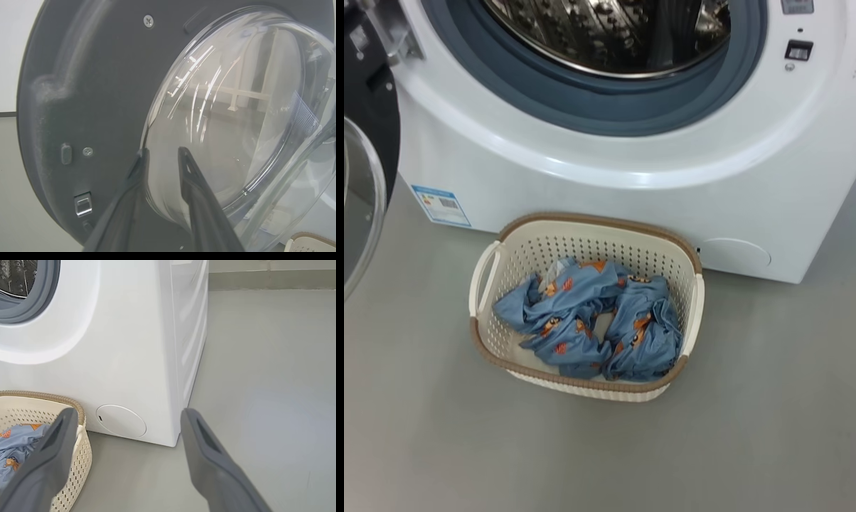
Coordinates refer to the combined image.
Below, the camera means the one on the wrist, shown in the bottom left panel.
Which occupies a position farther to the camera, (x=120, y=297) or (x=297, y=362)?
(x=297, y=362)

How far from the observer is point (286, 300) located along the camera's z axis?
0.97m

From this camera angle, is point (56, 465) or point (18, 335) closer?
point (56, 465)

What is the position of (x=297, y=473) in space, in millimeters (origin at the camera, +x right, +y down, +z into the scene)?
(221, 150, 506)

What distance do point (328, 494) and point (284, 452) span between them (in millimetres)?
91

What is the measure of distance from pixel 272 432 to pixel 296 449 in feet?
0.16

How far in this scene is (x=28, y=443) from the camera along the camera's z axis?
480mm

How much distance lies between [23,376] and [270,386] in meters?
0.55

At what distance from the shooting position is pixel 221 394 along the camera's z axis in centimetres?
65.8

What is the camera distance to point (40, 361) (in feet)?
1.46

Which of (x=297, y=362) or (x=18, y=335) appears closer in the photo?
(x=18, y=335)

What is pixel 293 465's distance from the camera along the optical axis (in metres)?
0.52

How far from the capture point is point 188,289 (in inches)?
17.87

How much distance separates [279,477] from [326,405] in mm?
214

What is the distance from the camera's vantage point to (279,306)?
94.5 centimetres

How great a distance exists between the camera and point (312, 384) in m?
0.66

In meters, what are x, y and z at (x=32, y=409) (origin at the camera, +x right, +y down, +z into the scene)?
(-0.291, 0.053, 0.533)
